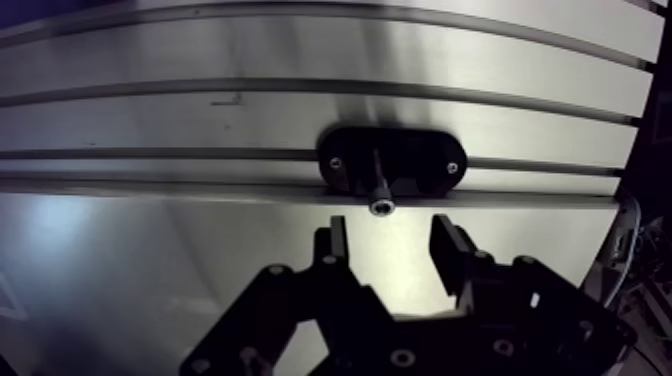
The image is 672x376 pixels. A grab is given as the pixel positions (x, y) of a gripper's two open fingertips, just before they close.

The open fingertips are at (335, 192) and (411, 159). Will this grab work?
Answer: Yes

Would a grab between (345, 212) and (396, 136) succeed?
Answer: Yes

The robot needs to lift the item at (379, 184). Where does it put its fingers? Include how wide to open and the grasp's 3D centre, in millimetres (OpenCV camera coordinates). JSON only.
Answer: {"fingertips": [[343, 156], [397, 208]], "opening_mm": 53, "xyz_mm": [33, -5, 247]}

